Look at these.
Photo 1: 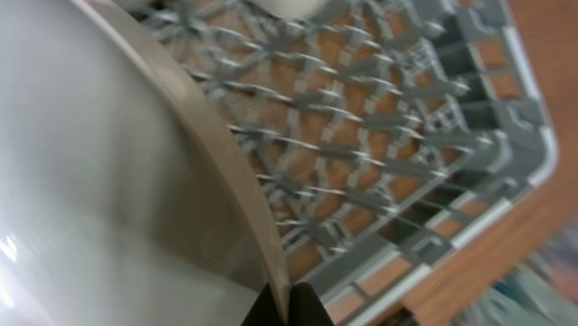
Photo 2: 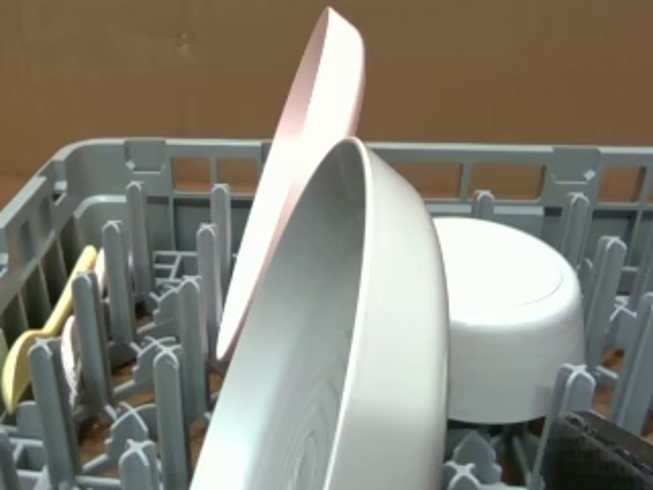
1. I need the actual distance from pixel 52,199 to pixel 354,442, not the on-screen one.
343 mm.
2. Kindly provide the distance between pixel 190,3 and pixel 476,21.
244 mm.
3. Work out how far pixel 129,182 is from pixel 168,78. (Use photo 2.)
179 mm.
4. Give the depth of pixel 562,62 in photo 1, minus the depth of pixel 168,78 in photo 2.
-153 mm.
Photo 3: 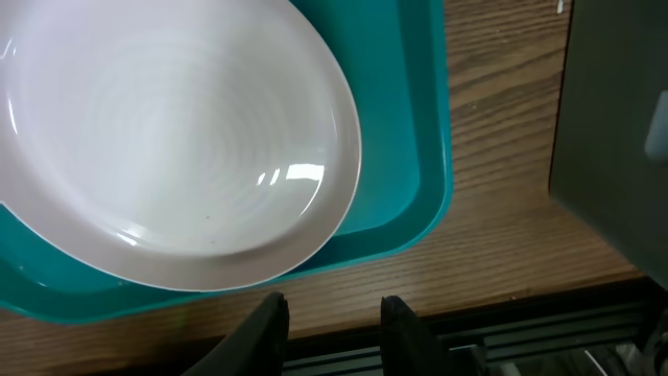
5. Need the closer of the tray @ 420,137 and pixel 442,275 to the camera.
The tray @ 420,137.
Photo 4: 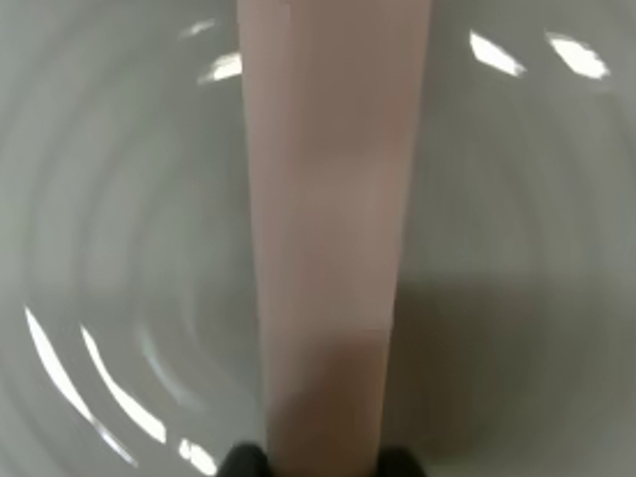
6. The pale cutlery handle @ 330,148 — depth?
81 mm.
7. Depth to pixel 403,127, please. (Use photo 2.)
611 mm.
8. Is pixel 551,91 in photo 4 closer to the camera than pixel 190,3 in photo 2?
Yes.
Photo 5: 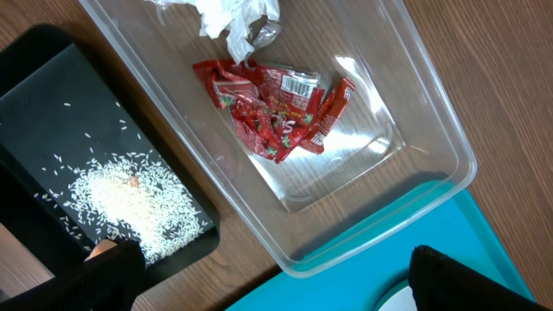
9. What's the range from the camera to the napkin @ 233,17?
234 mm.
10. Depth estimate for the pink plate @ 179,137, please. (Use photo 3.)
177 mm.
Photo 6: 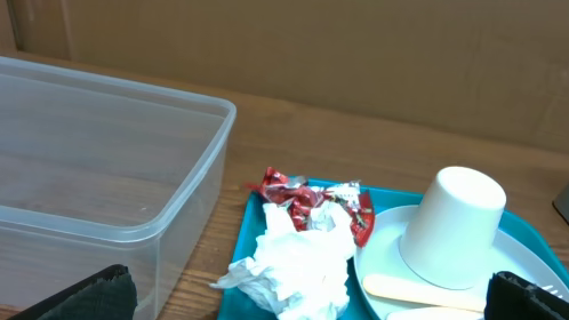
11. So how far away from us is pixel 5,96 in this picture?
371 mm.
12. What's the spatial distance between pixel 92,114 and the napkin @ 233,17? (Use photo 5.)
190 mm.
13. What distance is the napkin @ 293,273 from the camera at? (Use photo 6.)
247 mm.
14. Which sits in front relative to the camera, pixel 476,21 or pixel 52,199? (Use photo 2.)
Pixel 52,199.
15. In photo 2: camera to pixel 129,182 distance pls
452 mm.
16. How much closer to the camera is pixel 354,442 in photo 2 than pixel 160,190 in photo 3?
85 mm.
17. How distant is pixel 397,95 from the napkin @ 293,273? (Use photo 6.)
428 mm.
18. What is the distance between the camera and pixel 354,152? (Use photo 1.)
353 mm.
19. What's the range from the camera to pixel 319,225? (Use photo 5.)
344 mm.
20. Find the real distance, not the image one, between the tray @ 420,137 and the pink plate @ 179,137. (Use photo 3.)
129 mm.
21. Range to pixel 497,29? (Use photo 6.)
515 mm.
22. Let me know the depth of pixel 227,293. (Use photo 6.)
268 mm.
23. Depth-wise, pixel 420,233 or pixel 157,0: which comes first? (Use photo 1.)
Pixel 157,0.
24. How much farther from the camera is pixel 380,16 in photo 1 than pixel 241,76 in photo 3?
180 mm.
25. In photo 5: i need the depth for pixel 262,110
283 mm.
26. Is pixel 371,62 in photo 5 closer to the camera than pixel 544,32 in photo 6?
Yes.
